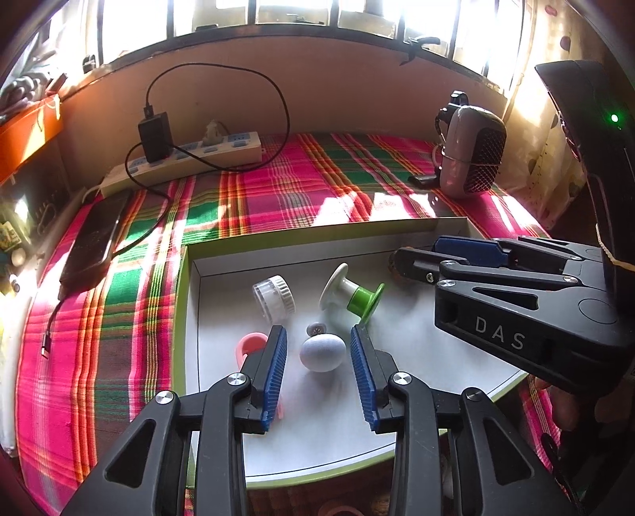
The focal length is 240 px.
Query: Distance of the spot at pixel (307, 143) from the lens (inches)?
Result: 14.5 inches
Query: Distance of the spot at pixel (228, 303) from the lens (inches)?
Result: 6.4 inches
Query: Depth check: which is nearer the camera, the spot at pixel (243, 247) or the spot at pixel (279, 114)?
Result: the spot at pixel (243, 247)
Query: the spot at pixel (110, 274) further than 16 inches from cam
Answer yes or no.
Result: no
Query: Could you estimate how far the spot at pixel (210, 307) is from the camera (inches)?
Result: 6.2 inches
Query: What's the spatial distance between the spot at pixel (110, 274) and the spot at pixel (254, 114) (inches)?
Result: 13.5 inches
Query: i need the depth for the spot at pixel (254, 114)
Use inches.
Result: 14.0 inches
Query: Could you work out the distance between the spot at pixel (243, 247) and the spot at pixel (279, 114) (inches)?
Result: 13.1 inches
